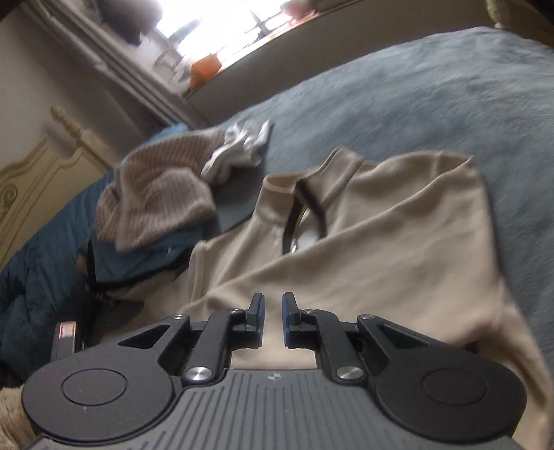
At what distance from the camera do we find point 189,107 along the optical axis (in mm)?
1568

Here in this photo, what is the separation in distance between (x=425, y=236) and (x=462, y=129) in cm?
20.6

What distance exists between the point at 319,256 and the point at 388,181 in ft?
0.438

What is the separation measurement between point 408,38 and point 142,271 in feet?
5.087

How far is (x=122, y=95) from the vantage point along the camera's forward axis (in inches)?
50.40

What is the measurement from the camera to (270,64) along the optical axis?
1271 mm

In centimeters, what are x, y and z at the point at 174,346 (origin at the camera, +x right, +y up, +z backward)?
(-3.1, -3.4, -7.1)

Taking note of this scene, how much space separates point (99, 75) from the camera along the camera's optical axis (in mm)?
1124

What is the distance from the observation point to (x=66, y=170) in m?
1.083

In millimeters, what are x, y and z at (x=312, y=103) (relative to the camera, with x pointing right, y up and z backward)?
(98, 347, -601)

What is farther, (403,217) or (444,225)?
(403,217)

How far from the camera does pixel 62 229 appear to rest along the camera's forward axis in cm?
71.2

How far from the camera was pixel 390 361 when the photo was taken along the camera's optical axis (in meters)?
0.059

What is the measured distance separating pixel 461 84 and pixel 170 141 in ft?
2.299

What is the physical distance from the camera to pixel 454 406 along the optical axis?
3.9cm

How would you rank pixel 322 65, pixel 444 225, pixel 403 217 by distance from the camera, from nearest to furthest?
pixel 444 225
pixel 403 217
pixel 322 65

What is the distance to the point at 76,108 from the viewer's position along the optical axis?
1154mm

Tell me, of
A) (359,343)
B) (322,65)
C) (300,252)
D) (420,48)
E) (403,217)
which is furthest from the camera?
(322,65)

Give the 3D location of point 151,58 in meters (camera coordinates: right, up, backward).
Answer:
(-1.034, 1.504, -1.605)

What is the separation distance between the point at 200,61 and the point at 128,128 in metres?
0.671

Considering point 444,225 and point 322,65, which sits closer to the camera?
point 444,225

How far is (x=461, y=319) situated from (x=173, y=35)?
2.678 meters

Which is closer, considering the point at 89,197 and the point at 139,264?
the point at 139,264
